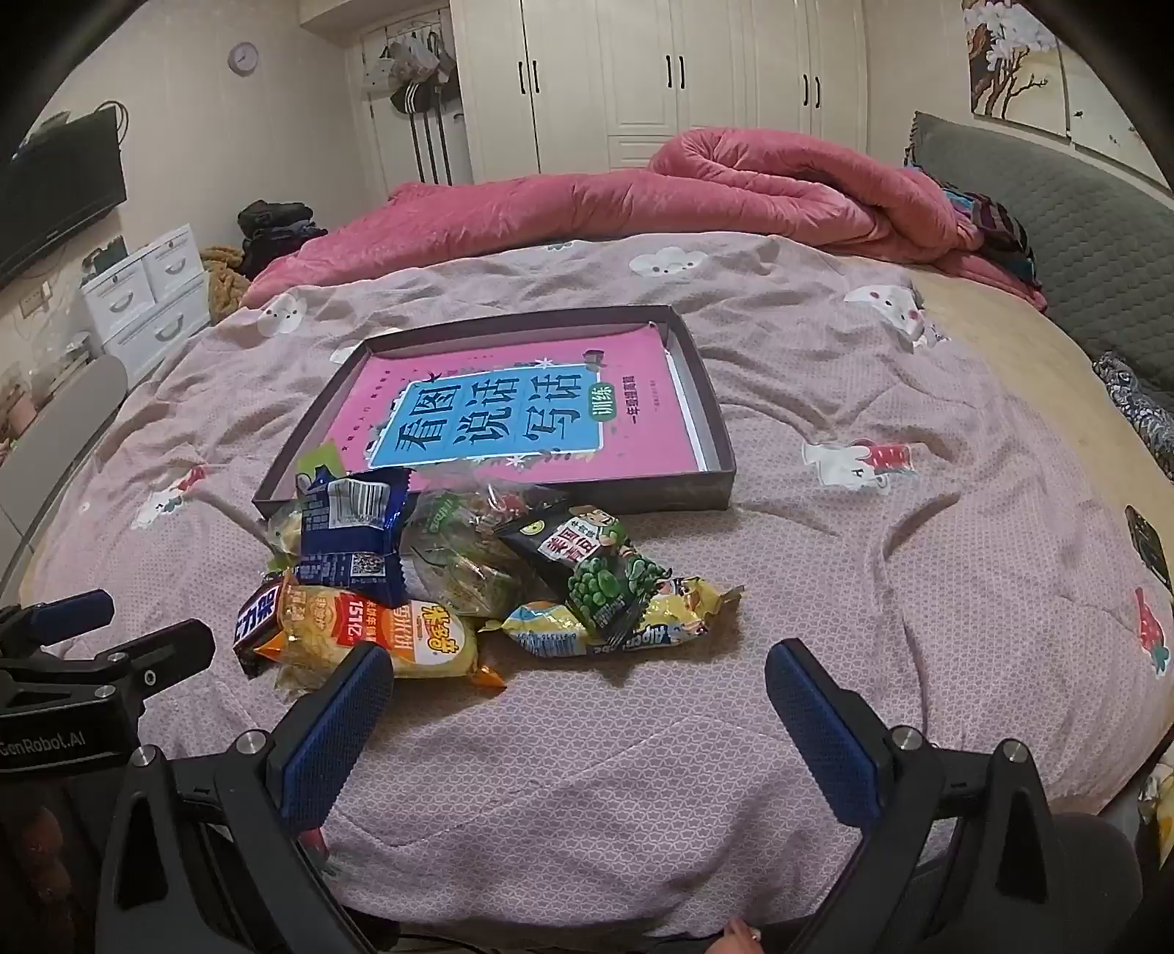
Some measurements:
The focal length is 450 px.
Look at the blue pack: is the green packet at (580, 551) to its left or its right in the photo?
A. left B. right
B.
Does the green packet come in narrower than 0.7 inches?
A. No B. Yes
A.
